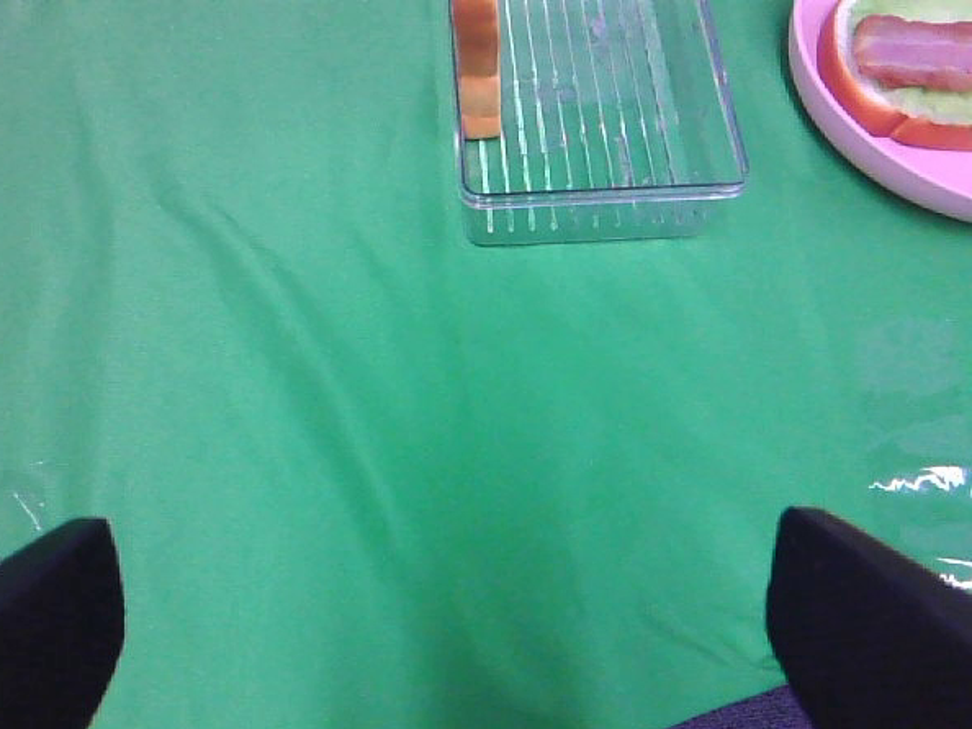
Are the gripper fingertips closer than 800 mm to the plate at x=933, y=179? Reply YES or NO.
YES
Estimate the sideways and vertical offset of the bacon at x=900, y=53 from the gripper's line of sight.
right 241 mm, up 70 mm
How far must the jaws travel forward to reach the level of the bacon at x=900, y=53?
about 346 mm
